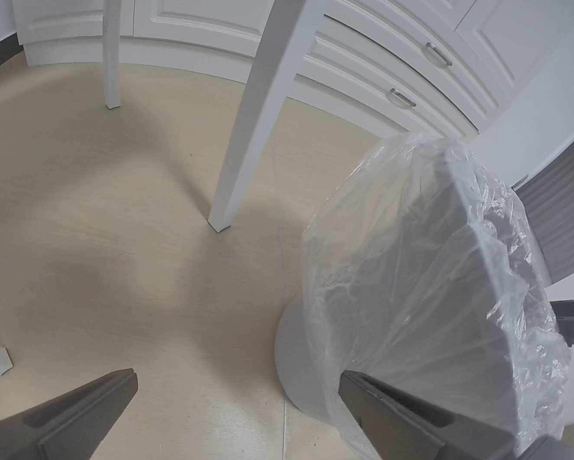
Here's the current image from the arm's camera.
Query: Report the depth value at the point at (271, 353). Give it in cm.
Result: 24.5 cm.
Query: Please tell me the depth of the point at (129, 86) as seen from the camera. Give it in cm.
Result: 41.7 cm.
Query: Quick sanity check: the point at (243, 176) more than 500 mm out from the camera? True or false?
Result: False.
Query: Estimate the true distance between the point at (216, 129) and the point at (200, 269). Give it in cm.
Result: 31.2 cm.
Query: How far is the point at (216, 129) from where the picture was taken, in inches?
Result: 17.0 in.
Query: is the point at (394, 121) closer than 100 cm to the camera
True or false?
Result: True.
